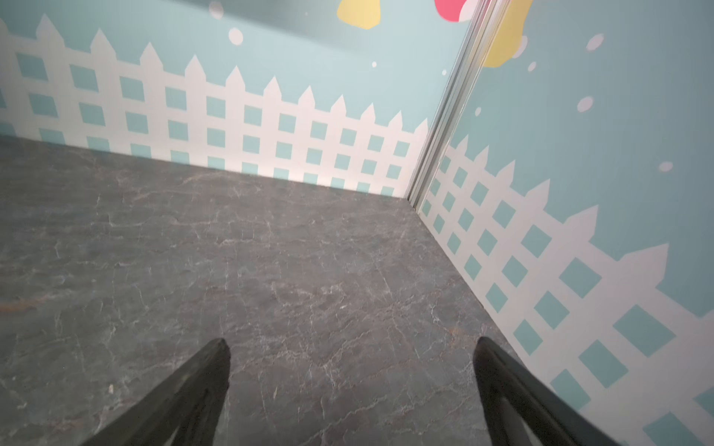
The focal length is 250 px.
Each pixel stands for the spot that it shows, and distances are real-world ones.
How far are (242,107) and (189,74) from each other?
8.7 centimetres

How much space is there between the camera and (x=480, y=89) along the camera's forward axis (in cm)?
44.3

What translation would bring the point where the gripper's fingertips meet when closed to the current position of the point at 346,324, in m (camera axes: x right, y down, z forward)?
(-0.004, 0.056, 0.160)

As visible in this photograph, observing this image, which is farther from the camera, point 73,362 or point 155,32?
point 155,32

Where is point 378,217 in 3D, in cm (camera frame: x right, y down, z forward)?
(4.9, 0.9, 45.1)

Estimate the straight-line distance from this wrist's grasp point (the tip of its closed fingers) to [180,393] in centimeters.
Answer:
5.3

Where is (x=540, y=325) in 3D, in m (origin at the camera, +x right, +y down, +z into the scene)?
(0.233, 0.130, 0.307)

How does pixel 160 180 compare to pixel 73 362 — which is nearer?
pixel 73 362

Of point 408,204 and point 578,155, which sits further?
point 408,204

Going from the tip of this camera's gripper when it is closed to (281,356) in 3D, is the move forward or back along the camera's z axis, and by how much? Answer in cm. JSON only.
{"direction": "forward", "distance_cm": 11.8}

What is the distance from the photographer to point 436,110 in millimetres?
510

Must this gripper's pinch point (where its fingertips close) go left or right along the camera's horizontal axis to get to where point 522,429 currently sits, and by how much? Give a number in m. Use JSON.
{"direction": "right", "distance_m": 0.051}

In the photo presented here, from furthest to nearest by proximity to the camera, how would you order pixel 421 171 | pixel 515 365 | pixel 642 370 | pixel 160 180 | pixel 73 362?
1. pixel 421 171
2. pixel 160 180
3. pixel 642 370
4. pixel 73 362
5. pixel 515 365

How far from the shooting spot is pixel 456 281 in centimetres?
36.0

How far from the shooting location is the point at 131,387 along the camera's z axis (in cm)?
17.0

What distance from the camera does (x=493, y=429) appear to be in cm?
8.2

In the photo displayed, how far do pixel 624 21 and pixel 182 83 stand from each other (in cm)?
57.8

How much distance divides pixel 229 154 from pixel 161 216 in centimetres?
19.7

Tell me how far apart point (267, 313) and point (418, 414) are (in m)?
0.154

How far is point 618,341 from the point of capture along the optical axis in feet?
0.780

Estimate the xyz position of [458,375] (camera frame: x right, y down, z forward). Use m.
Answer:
(0.104, 0.147, 0.242)

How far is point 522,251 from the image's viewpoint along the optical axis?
338 millimetres

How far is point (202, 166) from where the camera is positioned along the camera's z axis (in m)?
0.432

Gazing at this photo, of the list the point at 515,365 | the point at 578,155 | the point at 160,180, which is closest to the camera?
the point at 515,365

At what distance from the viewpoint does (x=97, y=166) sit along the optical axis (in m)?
0.357

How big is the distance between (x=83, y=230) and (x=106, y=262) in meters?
0.060

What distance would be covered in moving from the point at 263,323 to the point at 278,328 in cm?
1.4
